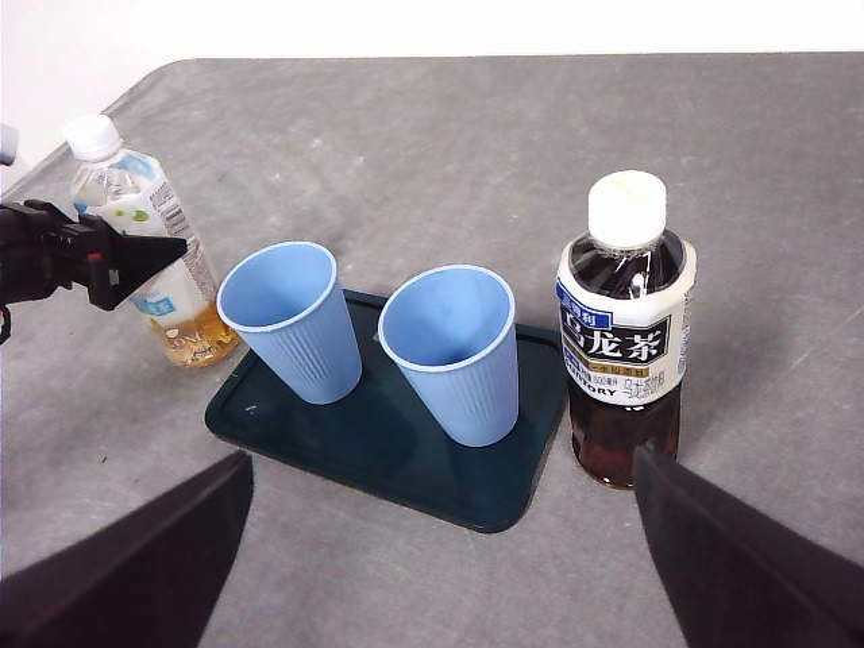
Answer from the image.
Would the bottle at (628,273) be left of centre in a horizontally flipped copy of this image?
yes
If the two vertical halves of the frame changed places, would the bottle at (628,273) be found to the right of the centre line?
no
